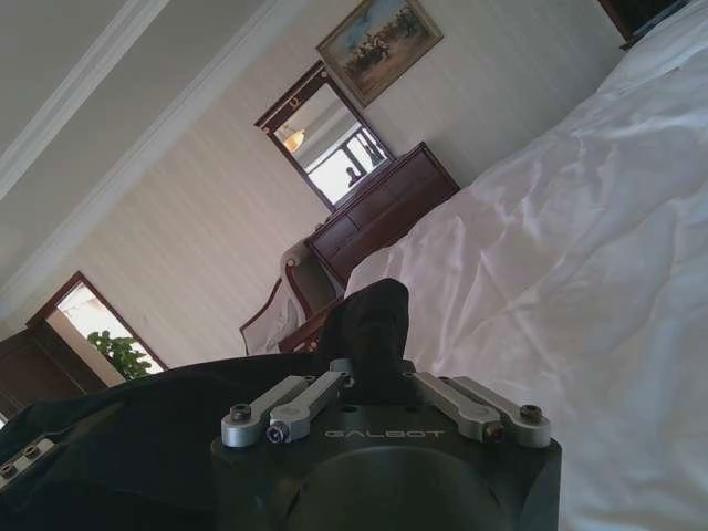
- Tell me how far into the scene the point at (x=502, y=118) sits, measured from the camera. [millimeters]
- The camera is 3366 mm from the point at (x=502, y=118).
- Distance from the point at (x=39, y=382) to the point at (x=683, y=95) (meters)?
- Approximately 4.991 m.
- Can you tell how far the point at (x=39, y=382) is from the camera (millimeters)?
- Maybe 4042 mm.
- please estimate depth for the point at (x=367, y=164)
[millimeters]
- It's 3567 mm away.
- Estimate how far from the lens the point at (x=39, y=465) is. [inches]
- 7.6 in from the camera.
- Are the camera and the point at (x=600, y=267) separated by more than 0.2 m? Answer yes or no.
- Yes.
